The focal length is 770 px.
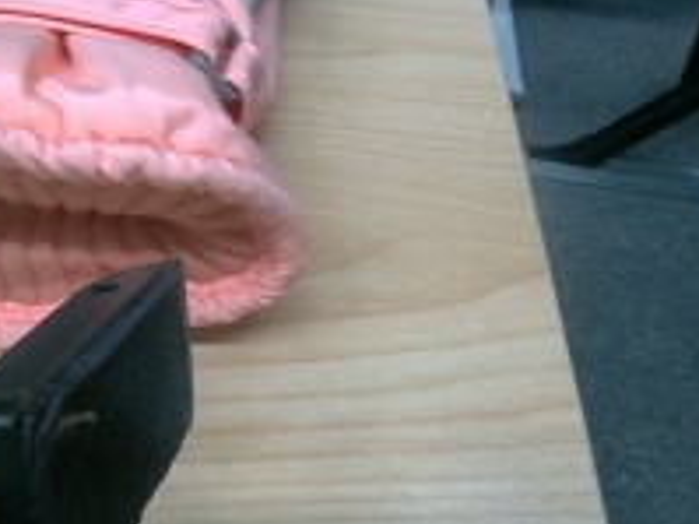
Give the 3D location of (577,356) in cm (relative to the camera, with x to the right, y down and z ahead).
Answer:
(29.2, 12.1, 95.0)

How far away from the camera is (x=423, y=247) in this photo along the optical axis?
187mm

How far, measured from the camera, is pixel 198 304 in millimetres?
149

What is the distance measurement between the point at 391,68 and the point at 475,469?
0.493 ft

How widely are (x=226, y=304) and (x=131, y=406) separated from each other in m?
0.069

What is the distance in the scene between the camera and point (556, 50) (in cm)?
155.6

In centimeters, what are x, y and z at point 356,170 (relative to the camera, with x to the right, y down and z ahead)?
(0.2, -2.5, 20.8)

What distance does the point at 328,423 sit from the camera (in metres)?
0.147

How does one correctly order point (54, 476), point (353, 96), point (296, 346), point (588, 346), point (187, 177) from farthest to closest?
point (588, 346)
point (353, 96)
point (296, 346)
point (187, 177)
point (54, 476)

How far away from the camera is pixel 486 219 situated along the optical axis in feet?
0.645

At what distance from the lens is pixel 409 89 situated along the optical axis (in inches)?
9.55

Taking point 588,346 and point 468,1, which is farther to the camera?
point 588,346

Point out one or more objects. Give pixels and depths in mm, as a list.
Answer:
- pink padded glove (47,114): 126 mm

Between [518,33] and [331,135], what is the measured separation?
59.01 inches

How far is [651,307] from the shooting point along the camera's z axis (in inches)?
40.46

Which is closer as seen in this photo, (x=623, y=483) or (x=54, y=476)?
(x=54, y=476)

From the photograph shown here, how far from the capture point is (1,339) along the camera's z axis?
150 mm

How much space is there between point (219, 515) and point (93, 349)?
6.8 centimetres
